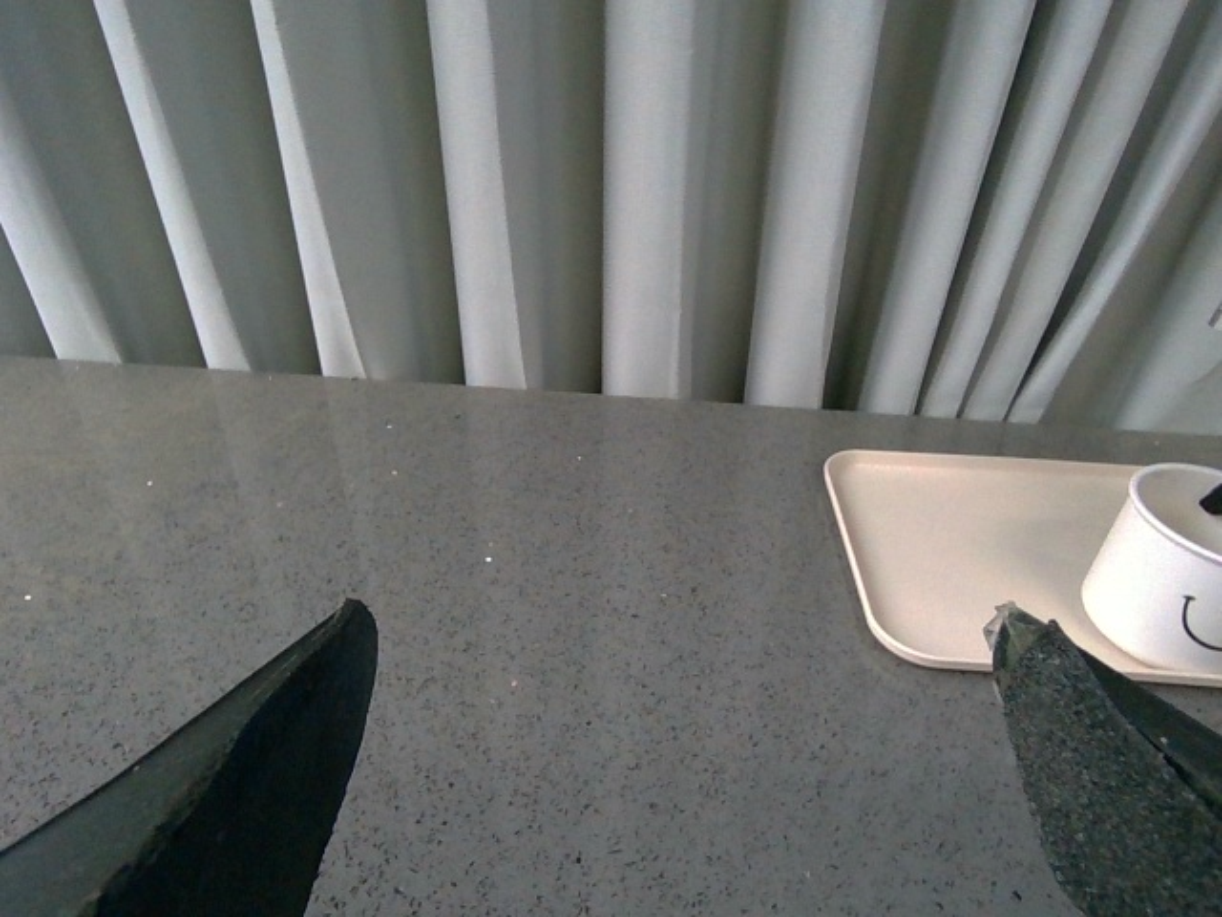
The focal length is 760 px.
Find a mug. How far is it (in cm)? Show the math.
Position in the image: (1159, 575)
Opposite edges: (1151, 467), (1151, 665)
Span in pixels = 665 − 467 = 198 px
Actual span ≈ 11.2 cm
Depth = focal length × actual span ÷ span in pixels = 760 × 11.2 ÷ 198 = 43.0 cm
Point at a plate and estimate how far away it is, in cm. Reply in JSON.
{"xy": [955, 554], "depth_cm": 50.3}
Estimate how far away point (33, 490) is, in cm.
55.3
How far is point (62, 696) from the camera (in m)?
0.390
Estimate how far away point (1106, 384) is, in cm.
66.5
